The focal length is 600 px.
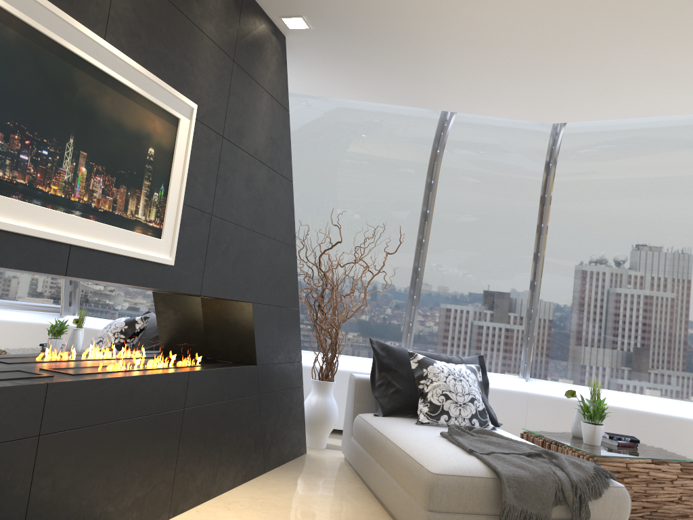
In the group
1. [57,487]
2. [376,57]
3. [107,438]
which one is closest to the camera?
[57,487]

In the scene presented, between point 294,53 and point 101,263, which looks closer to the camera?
point 101,263

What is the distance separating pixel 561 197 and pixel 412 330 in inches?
78.8

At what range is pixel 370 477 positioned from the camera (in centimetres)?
400

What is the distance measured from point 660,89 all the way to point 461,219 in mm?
2414

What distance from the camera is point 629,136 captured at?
5466mm

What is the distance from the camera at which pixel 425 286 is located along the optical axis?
6284 millimetres

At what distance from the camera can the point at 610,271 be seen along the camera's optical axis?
5.87 meters

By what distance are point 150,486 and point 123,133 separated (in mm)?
1672

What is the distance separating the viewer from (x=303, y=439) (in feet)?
15.9

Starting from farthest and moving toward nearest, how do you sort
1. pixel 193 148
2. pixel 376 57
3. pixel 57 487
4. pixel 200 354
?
pixel 376 57
pixel 200 354
pixel 193 148
pixel 57 487

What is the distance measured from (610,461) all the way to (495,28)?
2910 mm

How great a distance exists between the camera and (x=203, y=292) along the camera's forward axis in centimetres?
322

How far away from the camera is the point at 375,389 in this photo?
4654 millimetres

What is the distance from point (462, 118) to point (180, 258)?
358cm

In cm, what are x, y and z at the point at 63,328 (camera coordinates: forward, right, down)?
(279, -132, 32)

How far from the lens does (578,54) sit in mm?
3688

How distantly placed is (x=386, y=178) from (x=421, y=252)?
2.73 ft

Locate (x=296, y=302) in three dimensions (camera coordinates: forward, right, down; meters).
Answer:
(4.46, -0.37, 0.31)

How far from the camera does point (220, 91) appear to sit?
321 cm

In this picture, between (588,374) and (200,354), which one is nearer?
(200,354)

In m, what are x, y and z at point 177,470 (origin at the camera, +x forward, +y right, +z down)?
(3.12, -0.88, 1.10)

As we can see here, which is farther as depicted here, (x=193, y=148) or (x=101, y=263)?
(x=193, y=148)
